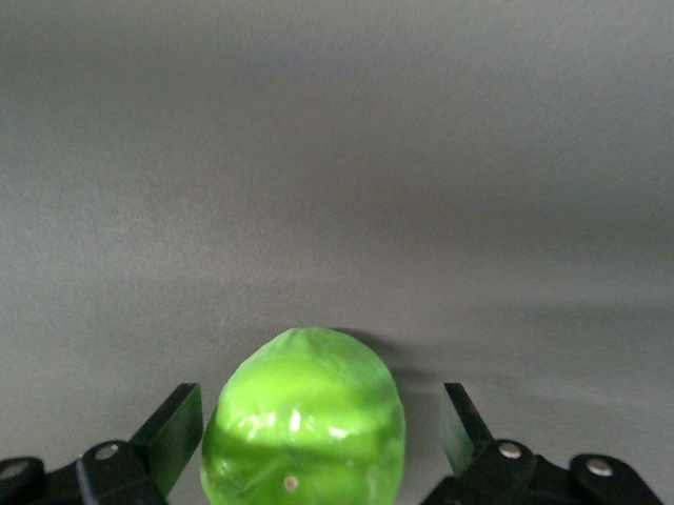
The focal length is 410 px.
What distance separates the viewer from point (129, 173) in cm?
18.1

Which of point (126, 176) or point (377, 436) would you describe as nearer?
point (377, 436)

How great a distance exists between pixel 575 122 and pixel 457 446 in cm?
14.1

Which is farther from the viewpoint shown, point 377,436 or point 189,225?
point 189,225

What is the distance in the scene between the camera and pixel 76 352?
0.181 metres

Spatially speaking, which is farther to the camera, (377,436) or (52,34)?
(52,34)

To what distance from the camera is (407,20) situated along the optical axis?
0.176 metres

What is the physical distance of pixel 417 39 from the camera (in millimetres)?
175

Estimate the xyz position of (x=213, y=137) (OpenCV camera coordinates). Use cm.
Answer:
(-5.6, -5.2, 17.9)

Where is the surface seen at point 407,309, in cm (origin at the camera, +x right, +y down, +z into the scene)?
(2.9, 2.4, 17.5)

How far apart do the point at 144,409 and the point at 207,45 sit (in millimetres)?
164

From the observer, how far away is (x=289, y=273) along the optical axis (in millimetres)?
177

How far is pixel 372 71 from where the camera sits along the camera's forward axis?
0.176 metres

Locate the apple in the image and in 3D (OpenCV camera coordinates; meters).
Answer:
[302,415], at (-0.011, 0.047, 0.118)

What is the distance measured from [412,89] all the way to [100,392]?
7.57 inches

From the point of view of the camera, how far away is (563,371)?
173 millimetres

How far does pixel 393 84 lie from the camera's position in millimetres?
176

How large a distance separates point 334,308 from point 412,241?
44 millimetres
